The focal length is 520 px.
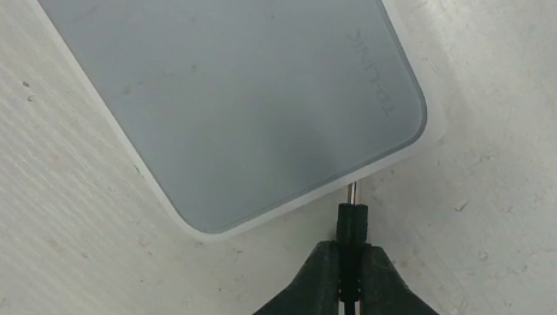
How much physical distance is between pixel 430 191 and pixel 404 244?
1.8 centimetres

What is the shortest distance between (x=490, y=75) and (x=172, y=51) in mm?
80

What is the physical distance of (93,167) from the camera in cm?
15.4

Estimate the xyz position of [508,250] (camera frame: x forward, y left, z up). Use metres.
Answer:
(0.143, -0.067, -0.027)

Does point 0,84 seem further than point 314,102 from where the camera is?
Yes

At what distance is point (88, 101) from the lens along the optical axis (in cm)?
14.9

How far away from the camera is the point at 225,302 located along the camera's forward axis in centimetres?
16.2

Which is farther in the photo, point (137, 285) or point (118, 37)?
point (137, 285)

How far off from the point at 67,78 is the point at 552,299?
15.1 centimetres

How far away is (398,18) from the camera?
130mm

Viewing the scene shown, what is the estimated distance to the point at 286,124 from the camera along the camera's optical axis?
0.129 metres

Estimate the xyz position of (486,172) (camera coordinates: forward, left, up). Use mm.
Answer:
(138, -58, -4)

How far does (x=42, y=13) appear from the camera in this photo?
0.143 m

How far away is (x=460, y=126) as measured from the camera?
0.445ft

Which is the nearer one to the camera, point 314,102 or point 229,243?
point 314,102

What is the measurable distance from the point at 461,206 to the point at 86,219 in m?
0.108

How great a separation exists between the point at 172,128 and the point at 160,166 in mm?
11

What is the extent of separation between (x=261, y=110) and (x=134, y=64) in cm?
3.4

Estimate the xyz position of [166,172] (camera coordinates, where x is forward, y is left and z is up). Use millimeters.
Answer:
(140, 28, -4)

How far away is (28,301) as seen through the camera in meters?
0.171

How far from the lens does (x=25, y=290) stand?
0.170 m
